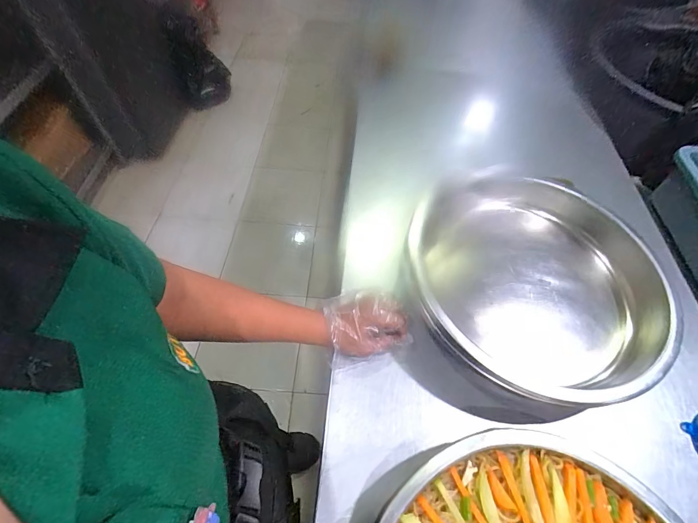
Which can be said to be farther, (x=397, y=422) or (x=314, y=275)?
(x=314, y=275)

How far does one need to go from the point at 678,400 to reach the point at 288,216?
1.778m

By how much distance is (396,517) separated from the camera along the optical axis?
344 mm

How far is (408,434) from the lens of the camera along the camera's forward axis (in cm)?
44.7

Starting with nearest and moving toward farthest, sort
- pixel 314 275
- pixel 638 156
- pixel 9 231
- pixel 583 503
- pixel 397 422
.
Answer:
pixel 9 231
pixel 583 503
pixel 397 422
pixel 638 156
pixel 314 275

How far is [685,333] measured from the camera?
552mm

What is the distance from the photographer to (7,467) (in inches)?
5.19

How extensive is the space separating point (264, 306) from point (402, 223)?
622 millimetres

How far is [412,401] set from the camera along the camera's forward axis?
1.544 feet

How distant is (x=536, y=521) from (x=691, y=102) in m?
0.942

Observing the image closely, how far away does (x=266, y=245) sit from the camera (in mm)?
2062

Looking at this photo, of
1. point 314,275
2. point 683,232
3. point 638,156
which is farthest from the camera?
point 314,275

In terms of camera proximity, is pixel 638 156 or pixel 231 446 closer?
pixel 231 446

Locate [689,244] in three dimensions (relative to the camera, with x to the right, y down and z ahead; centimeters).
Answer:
(59.8, -3.0, 59.0)

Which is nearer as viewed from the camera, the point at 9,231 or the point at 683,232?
the point at 9,231

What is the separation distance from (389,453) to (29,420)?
1.291 ft

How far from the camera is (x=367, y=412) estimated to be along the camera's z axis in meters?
0.463

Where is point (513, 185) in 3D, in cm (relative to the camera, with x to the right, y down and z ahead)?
(30.2, -14.0, 61.9)

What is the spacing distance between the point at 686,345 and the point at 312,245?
163.0 cm

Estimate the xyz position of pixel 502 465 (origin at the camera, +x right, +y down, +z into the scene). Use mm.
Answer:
(174, 231, 386)

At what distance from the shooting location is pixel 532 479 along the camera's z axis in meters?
0.374

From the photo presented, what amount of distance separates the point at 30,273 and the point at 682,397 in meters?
0.738

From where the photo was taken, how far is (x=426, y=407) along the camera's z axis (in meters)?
0.466
